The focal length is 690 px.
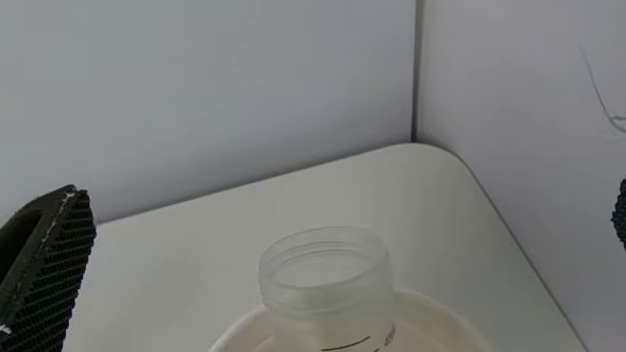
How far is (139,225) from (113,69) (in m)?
0.073

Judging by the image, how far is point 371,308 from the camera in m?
0.172

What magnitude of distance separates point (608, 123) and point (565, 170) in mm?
34

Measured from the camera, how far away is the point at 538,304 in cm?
27.1

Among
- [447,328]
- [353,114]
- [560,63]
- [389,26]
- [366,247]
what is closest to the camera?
[447,328]

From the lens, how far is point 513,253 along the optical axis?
0.949 ft

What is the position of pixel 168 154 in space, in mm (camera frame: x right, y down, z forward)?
(-68, -10, 327)

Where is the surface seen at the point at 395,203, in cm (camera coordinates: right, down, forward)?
(3.8, 1.3, 31.7)

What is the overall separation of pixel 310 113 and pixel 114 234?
109 millimetres

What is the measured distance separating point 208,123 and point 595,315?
0.600ft

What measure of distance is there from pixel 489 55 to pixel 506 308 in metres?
0.099

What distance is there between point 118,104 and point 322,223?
0.103m

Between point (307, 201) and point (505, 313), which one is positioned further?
point (307, 201)

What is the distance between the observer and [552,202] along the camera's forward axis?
25.1 centimetres

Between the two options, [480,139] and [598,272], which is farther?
[480,139]

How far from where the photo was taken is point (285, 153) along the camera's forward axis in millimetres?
348

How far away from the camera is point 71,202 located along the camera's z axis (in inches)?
4.66

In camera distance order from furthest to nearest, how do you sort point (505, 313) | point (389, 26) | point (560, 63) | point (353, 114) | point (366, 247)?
point (353, 114) > point (389, 26) > point (366, 247) > point (505, 313) > point (560, 63)

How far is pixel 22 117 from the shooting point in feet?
0.954

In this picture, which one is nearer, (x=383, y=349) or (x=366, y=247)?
(x=383, y=349)

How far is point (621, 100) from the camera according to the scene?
197mm

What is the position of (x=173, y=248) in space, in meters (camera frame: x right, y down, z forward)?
(-0.062, 0.033, 0.307)

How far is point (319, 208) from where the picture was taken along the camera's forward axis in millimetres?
318
